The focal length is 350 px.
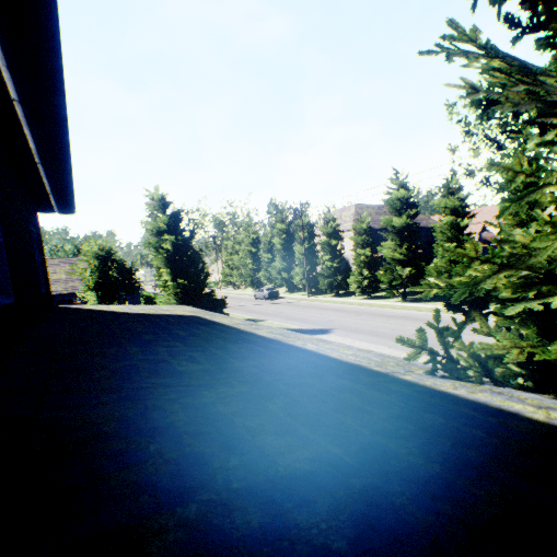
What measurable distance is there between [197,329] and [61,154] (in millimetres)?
3940

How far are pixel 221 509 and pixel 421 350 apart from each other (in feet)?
11.2

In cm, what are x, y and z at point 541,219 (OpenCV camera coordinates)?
(408, -91, 532)

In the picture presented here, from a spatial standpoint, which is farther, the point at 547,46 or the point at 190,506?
the point at 547,46

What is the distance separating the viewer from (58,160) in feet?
22.0

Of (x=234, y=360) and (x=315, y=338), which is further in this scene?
(x=315, y=338)

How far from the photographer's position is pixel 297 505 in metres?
1.46

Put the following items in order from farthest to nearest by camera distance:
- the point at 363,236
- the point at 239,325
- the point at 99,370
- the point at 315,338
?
the point at 363,236 > the point at 239,325 > the point at 315,338 > the point at 99,370

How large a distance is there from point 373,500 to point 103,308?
12.0 m

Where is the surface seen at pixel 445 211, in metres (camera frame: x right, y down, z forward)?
(13.65, -5.37, 28.27)

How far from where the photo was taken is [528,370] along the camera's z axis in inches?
149

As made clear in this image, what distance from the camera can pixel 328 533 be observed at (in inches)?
52.0

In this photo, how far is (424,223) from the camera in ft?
185

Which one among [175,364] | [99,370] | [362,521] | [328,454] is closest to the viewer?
[362,521]

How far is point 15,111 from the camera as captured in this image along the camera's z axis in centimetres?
487

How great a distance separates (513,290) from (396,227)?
30.0 meters

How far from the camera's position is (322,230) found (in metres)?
42.4

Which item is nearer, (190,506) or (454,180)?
(190,506)

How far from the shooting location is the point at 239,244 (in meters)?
65.7

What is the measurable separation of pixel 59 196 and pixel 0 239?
5160 mm

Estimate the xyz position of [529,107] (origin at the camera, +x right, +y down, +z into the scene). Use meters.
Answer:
(2.32, -1.57, 3.25)

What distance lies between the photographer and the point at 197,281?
23.2 m

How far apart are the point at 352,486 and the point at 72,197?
10.5m
